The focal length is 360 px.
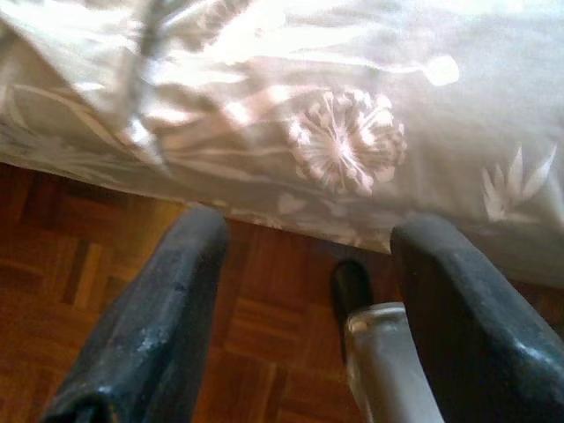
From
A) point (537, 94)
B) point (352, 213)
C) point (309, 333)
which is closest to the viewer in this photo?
point (537, 94)

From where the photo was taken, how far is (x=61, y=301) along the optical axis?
738 millimetres

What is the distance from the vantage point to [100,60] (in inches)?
9.54

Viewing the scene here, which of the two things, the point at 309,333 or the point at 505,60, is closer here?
the point at 505,60

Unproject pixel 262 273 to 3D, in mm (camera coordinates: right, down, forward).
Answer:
(-43, 122, 697)

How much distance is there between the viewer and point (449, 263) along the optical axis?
7.3cm

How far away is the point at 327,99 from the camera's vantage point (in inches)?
9.68

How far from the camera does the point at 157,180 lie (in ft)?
1.024

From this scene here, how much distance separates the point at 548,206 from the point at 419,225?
8.99 inches

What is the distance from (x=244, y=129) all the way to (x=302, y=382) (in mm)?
590

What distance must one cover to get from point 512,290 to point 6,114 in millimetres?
348

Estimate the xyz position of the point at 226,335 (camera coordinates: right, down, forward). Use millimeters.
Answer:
(-114, 243, 698)

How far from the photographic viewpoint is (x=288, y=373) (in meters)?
0.693

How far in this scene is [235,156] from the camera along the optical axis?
10.56 inches

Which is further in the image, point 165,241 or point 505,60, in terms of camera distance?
point 505,60

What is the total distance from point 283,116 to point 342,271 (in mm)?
473

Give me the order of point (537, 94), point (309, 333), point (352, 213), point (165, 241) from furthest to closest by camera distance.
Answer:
point (309, 333) → point (352, 213) → point (537, 94) → point (165, 241)

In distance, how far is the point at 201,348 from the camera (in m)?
0.074

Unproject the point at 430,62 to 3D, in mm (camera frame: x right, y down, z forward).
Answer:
(100, -102, 241)

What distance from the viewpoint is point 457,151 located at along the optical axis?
247mm

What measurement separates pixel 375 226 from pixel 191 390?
0.927ft

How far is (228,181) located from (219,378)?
545 millimetres

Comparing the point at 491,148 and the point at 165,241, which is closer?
the point at 165,241
